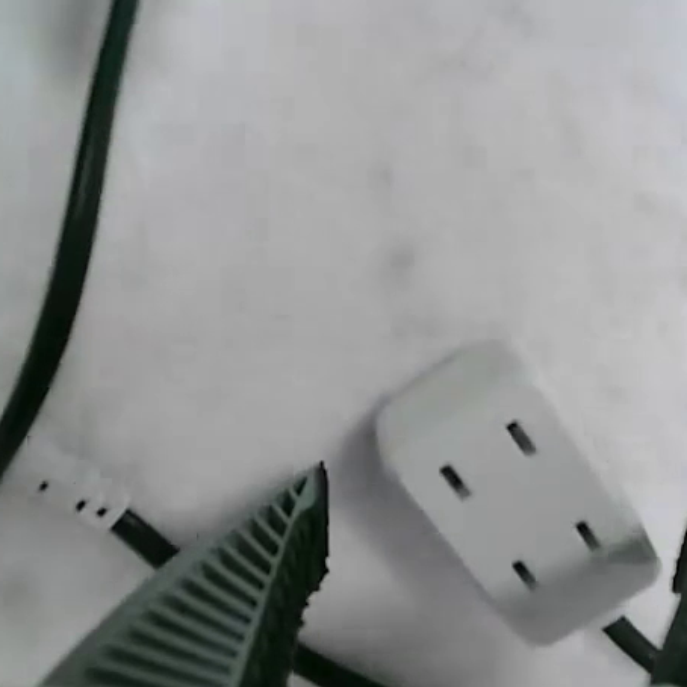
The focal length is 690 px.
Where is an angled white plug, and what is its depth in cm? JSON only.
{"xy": [553, 544], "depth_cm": 12.0}
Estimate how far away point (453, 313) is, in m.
0.111
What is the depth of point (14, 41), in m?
0.095
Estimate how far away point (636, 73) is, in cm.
9.9
